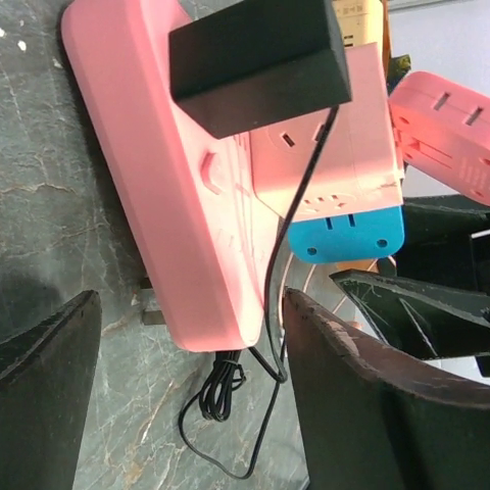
**Relative to the gripper, which way, left or right in the camera view, is the plug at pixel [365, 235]'s sideways misalignment?**
right

**If the plug rolls and bumps the pink plastic socket block at pixel [203, 227], does the pink plastic socket block at pixel [203, 227] get pushed left or right as the camera sees it?**
left

**If the image is covered over from the bottom upward, is the adapter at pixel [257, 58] hidden before the pink plastic socket block at pixel [203, 227]?**
no

